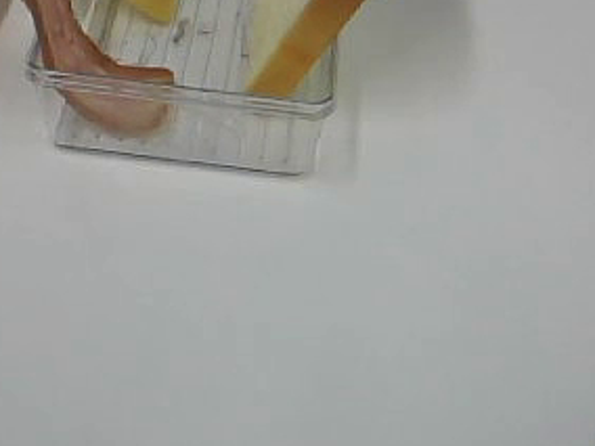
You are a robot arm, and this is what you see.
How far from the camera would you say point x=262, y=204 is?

Roughly 46.4 cm from the viewpoint.

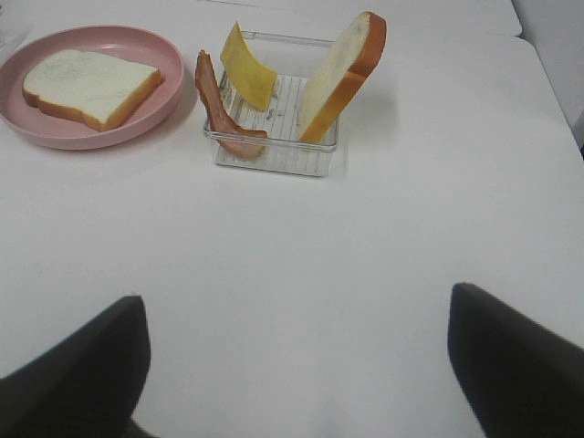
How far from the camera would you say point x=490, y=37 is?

Roughly 66.5 cm from the viewpoint.

